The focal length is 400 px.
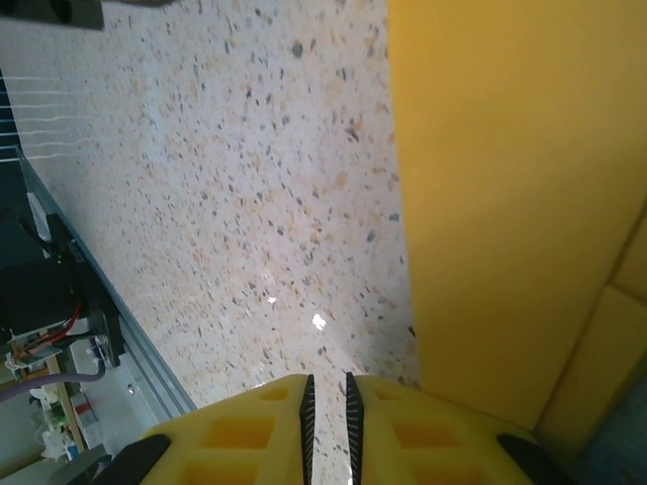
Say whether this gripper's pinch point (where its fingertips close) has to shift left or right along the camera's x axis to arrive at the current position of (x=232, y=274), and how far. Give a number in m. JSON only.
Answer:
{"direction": "left", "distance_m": 0.035}

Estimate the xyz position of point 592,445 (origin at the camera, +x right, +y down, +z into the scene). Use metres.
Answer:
(0.042, 0.031, 0.061)

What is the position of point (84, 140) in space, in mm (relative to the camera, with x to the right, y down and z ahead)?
(-158, -69, 257)

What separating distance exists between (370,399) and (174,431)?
3.5cm

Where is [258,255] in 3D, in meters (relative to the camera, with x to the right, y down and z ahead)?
(-0.021, 0.003, 0.125)

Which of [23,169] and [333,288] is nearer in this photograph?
[333,288]

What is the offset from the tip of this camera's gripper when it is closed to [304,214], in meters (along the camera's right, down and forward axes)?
(-0.007, -0.043, 0.009)

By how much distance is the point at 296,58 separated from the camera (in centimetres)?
8.9

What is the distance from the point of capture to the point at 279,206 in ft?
0.358

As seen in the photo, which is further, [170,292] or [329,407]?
[170,292]

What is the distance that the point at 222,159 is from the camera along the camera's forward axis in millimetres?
126

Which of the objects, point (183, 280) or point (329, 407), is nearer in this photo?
point (329, 407)

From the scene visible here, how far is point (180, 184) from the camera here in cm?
15.7

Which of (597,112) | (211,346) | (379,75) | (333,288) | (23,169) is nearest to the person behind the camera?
(597,112)

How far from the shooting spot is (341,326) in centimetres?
10.3

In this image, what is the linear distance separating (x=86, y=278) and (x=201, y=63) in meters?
0.303

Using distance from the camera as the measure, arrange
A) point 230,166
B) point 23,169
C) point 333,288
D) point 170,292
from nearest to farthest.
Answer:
point 333,288 < point 230,166 < point 170,292 < point 23,169

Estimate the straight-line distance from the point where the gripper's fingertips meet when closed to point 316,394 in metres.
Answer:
0.030

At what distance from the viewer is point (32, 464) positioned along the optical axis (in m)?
2.641

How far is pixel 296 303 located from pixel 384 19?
76 mm

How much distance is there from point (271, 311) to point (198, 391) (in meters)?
0.113

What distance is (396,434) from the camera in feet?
0.219

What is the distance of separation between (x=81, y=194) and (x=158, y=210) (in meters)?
0.171

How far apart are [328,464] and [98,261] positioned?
28.1 centimetres

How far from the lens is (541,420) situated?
63 millimetres

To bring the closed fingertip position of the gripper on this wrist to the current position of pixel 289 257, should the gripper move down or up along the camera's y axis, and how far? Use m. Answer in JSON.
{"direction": "up", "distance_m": 0.032}

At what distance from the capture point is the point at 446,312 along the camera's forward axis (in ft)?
0.234
